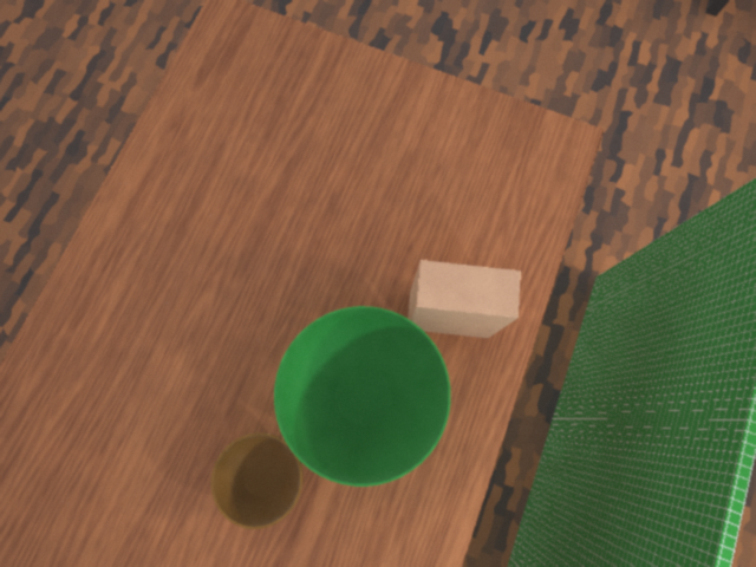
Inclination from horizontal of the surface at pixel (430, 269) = 0°
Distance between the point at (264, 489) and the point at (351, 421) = 167 mm
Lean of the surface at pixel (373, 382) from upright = 90°
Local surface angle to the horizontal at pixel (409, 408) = 40°
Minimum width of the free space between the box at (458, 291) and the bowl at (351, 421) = 8 mm
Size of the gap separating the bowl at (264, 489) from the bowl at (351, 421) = 15 mm
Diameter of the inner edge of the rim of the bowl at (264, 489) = 124 mm
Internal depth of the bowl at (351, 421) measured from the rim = 125 mm
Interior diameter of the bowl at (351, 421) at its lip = 237 mm
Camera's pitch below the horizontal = 76°
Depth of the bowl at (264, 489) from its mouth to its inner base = 61 mm
